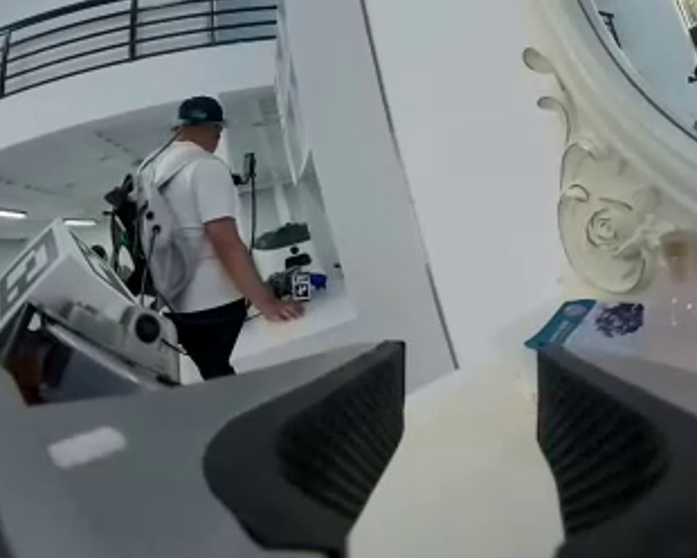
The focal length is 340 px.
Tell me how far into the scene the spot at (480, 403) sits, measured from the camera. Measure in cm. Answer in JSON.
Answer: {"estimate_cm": 43.2}
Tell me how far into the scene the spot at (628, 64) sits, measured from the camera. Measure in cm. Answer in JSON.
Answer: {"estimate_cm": 19.8}
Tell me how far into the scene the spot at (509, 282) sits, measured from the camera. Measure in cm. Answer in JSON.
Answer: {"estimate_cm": 60.4}
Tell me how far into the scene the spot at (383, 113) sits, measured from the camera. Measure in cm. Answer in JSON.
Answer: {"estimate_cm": 93.8}
